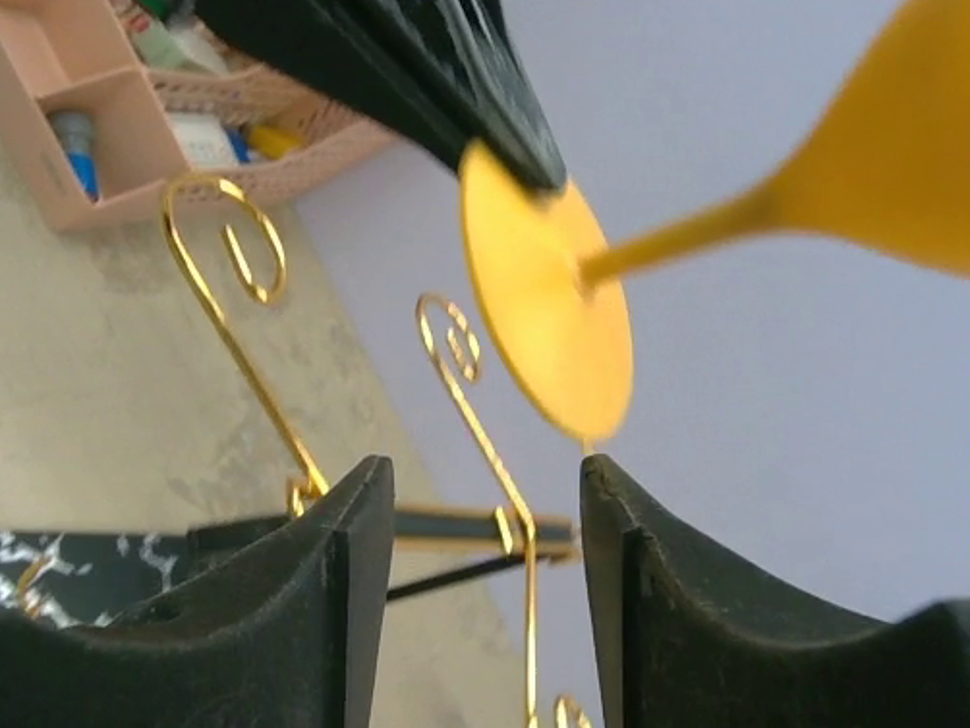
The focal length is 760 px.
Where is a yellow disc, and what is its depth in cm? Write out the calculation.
Position in the image: (559, 333)
Edges: (507, 172), (599, 439)
Size in the image = sqrt((599 - 507)^2 + (439 - 172)^2) = 282 px
Actual size ≈ 6.1 cm
Distance from the camera = focal length * actual size / size in the image = 760 * 6.1 / 282 = 16.4 cm
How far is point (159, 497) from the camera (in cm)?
53.8
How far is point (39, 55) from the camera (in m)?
0.551
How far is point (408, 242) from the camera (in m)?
0.812
